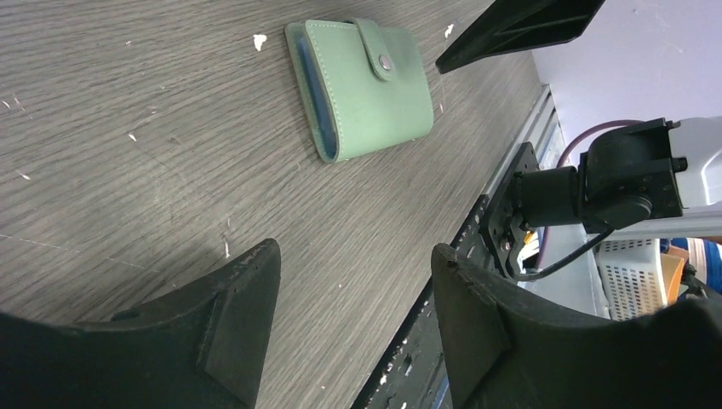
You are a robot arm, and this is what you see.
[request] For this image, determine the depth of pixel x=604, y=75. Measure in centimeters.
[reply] 57.6cm.
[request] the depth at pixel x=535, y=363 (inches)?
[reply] 2.4in.
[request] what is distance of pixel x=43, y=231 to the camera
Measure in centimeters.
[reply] 11.5cm.
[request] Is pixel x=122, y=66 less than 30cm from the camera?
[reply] Yes.
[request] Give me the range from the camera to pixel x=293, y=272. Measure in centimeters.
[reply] 18.5cm.
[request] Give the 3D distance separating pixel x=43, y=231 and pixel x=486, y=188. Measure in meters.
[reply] 0.354m.
